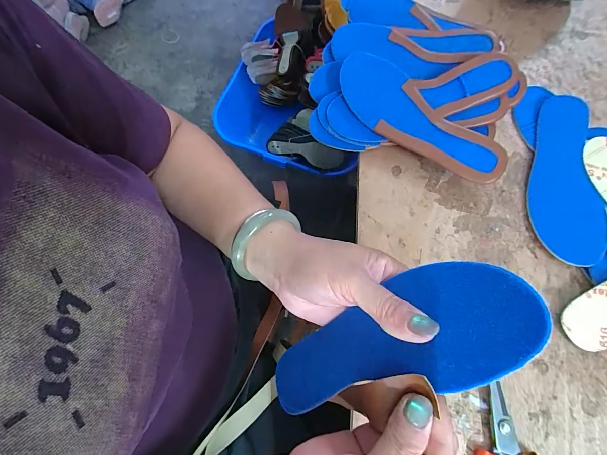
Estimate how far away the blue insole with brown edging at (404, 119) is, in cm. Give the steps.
Opposite edges: (341, 67), (494, 180)
Actual size ~ 22.2 cm
Size in pixels = sqrt((494 - 341)**2 + (180 - 67)**2) = 190 px
Focal length ~ 310 px
Depth = focal length * actual size / size in pixels = 310 * 22.2 / 190 = 36.2 cm
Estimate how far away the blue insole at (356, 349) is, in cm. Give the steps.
Opposite edges: (278, 361), (551, 323)
Actual size ~ 18.9 cm
Size in pixels = sqrt((551 - 278)**2 + (361 - 323)**2) = 276 px
Depth = focal length * actual size / size in pixels = 310 * 18.9 / 276 = 21.2 cm
